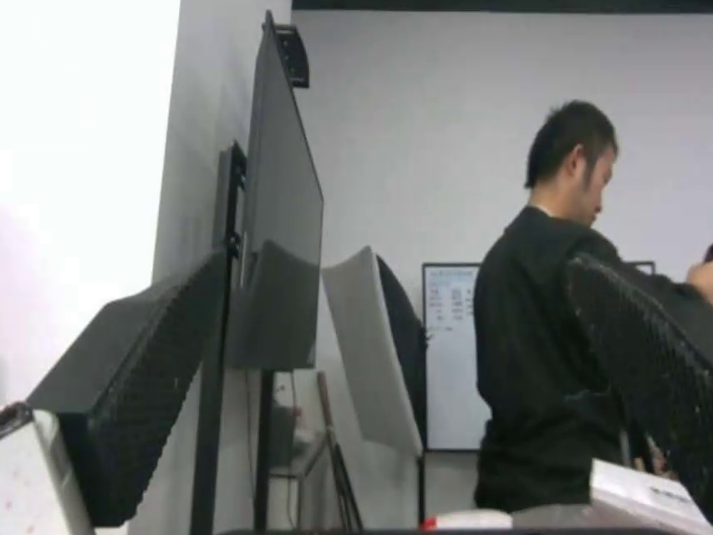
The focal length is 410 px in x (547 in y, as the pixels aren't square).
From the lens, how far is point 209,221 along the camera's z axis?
3.459 ft

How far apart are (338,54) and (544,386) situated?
278.0 cm

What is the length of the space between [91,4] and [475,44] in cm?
286.3

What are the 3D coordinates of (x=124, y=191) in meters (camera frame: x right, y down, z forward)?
(-0.482, -0.119, 0.829)

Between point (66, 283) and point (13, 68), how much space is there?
39.2 cm

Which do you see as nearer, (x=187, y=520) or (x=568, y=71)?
(x=187, y=520)

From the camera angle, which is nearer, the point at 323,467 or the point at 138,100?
the point at 138,100

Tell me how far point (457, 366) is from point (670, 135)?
6.911 feet

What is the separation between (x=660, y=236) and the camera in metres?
2.80

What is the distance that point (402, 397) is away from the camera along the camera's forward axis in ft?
5.32

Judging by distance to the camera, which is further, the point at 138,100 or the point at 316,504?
the point at 316,504

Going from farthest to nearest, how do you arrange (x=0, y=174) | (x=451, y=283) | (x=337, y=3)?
(x=337, y=3), (x=451, y=283), (x=0, y=174)

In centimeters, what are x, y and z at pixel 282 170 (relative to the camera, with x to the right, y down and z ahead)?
(-18.4, -18.3, 100.7)

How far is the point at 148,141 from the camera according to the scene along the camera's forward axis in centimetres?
83.8

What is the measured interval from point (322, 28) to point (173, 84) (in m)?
2.67

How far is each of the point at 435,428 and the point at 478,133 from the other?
166.2 centimetres

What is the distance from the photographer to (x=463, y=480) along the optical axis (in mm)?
2736

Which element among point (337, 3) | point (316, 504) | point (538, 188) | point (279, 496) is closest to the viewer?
point (538, 188)

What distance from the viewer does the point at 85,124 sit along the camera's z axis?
85.1 cm

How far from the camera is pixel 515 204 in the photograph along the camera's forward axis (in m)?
2.91

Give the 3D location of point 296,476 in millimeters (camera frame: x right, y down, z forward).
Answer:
(-256, 669, 1712)

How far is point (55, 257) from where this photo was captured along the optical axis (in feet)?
2.70

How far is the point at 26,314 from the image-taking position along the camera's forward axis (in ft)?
2.67
